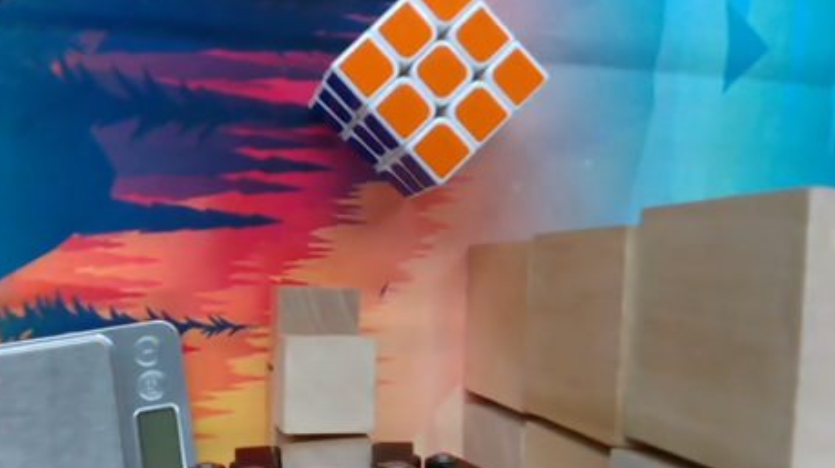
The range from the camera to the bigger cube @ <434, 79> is 27.8 cm.
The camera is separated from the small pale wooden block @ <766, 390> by 16.6 cm.
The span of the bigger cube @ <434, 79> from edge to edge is 7.1 cm.
